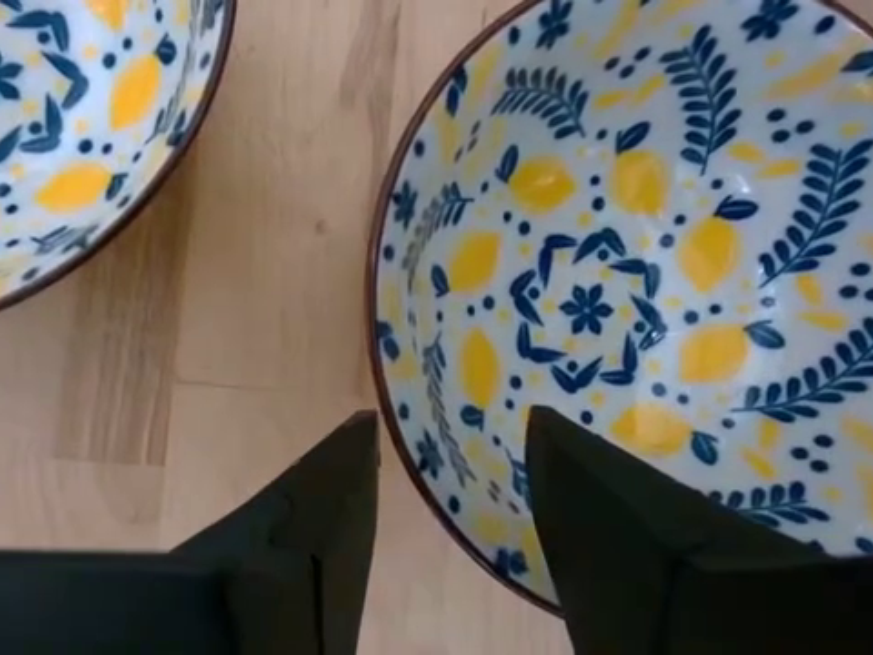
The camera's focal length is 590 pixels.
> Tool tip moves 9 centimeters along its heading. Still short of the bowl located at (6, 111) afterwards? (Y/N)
N
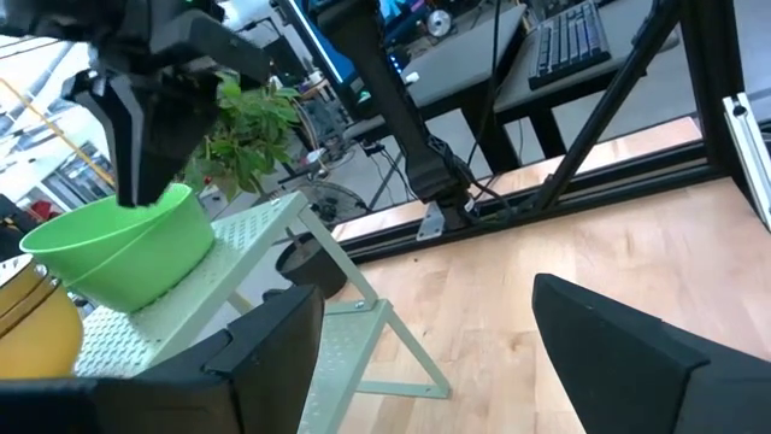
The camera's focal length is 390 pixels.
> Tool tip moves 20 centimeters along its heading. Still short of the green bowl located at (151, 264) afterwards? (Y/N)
N
